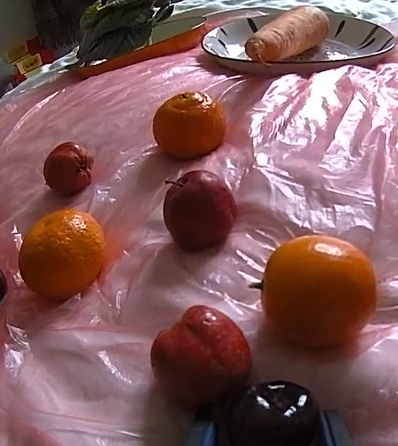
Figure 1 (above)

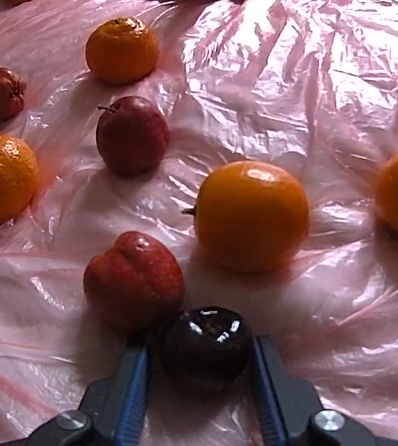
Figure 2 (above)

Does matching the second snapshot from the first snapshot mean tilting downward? yes
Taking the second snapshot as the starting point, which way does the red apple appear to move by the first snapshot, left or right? right
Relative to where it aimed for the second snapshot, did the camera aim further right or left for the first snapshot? left
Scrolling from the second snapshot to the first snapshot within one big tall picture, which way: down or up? up
